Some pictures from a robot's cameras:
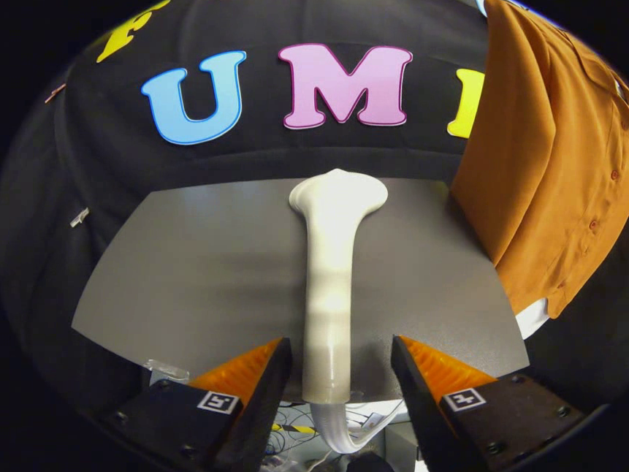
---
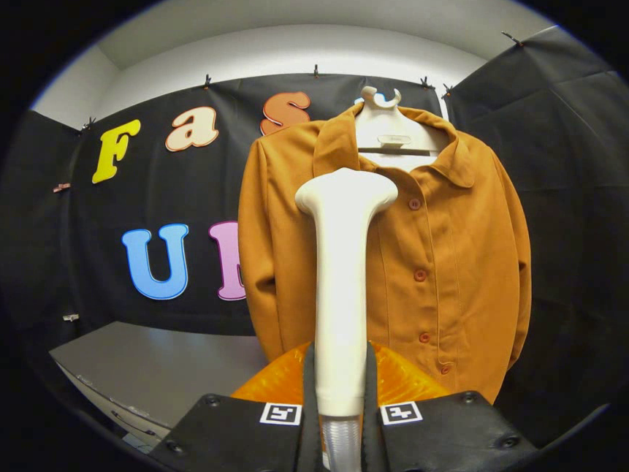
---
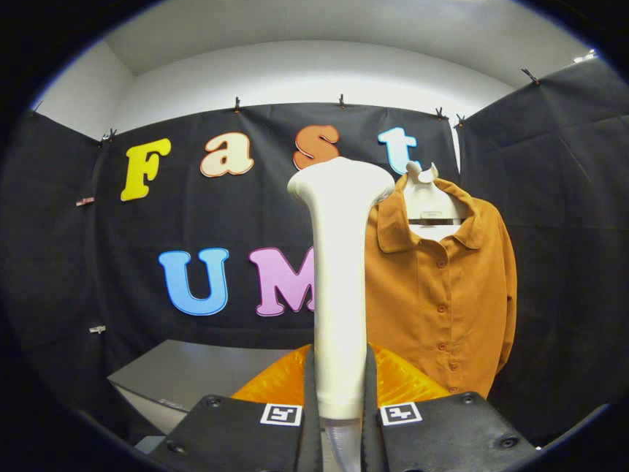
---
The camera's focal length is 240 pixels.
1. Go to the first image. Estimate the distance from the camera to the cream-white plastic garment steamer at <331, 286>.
0.182 metres
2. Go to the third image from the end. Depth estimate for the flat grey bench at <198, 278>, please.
0.238 metres
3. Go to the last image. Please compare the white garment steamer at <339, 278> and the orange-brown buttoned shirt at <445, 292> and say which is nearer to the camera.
the white garment steamer
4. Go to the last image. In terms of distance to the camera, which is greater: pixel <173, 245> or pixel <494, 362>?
pixel <173, 245>
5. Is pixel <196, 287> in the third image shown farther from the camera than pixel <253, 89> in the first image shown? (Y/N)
Y
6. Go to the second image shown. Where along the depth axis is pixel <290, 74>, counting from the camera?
0.867 metres
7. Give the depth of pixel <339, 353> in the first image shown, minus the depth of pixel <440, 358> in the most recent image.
-0.223 metres
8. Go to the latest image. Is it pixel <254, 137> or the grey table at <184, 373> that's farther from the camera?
pixel <254, 137>
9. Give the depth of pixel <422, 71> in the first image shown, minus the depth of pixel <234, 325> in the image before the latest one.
-0.333 metres
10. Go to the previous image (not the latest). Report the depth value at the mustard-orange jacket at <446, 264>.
0.272 metres
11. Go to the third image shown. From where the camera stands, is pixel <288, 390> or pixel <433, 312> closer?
pixel <288, 390>
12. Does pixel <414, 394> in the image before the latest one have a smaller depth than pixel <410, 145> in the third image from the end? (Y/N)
Y
